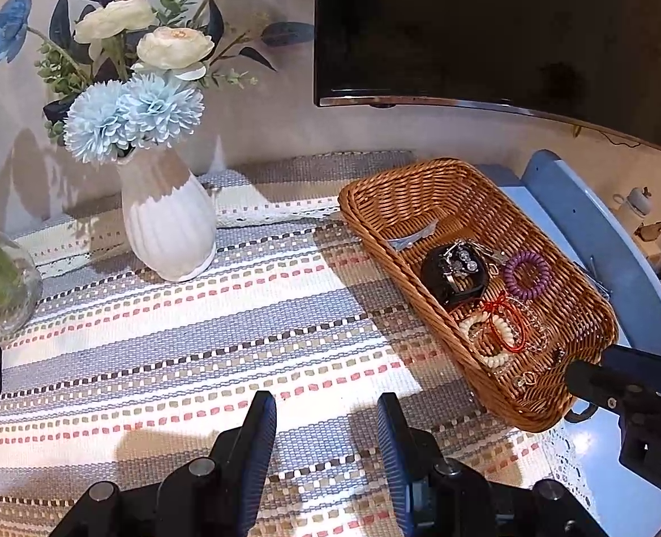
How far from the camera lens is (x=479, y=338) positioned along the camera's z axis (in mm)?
291

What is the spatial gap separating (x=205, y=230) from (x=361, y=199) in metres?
0.16

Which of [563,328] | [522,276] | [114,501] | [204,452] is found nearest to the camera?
[114,501]

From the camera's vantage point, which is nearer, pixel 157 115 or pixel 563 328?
pixel 157 115

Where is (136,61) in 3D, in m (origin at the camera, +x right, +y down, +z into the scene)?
(-0.142, -0.159, 0.196)

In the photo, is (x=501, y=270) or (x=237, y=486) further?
(x=501, y=270)

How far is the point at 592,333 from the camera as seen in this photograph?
11.04 inches

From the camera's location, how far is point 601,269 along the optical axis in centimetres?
36.8

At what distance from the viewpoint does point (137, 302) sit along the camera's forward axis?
335 mm

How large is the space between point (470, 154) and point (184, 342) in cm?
47.4

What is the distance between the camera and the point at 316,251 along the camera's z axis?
0.38 m

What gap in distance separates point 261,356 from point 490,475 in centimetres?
23.2

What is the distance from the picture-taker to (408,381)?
29.2cm

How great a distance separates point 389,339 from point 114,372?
274 millimetres

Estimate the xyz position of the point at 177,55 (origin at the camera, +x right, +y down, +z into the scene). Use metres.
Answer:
(-0.100, -0.147, 0.186)

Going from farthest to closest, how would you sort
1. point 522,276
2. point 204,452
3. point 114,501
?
point 522,276
point 204,452
point 114,501

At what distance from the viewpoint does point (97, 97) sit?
0.18 m

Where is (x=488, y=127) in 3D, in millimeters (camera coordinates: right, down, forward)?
(235, -220, 458)

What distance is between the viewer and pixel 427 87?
27.9cm

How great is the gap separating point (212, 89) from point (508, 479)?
48.4 cm

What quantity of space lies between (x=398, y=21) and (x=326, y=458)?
36.0 centimetres

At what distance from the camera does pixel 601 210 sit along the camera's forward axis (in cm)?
35.6

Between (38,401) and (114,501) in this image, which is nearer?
(114,501)
